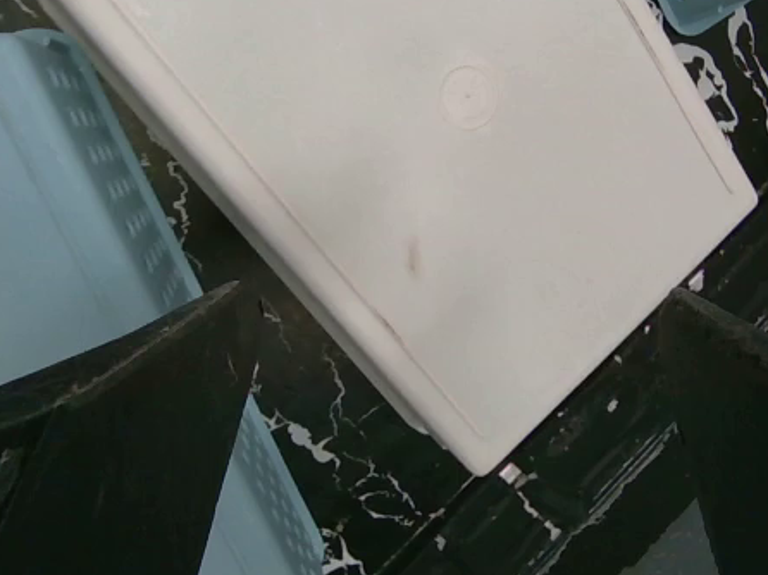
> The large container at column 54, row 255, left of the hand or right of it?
Left.
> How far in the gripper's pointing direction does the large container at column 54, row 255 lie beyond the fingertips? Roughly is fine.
0.05 m.
